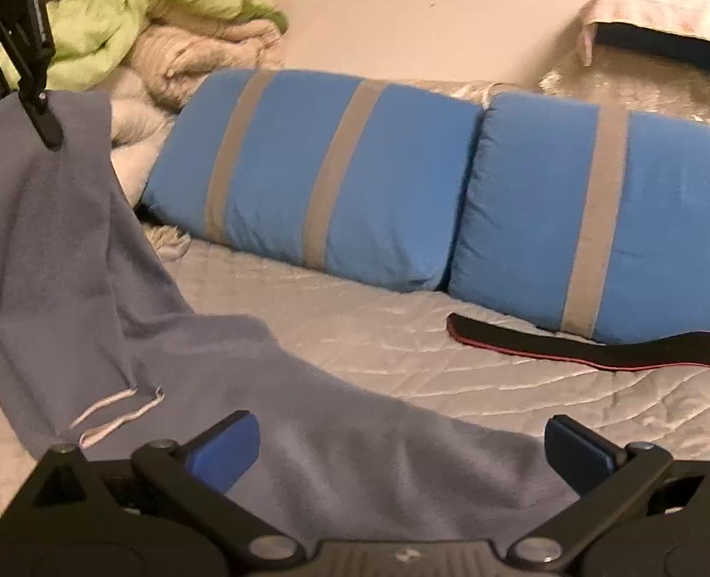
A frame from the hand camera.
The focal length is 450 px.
Find the real distance, not the image one, between the spot at (x=525, y=25) and the spot at (x=252, y=237). Answer: It's about 0.719 m.
the depth at the spot at (x=322, y=283)? Answer: Looks like 0.655 m.
Say which is nearer to the lens: the spot at (x=117, y=563) or the spot at (x=548, y=135). Answer: The spot at (x=117, y=563), I think.
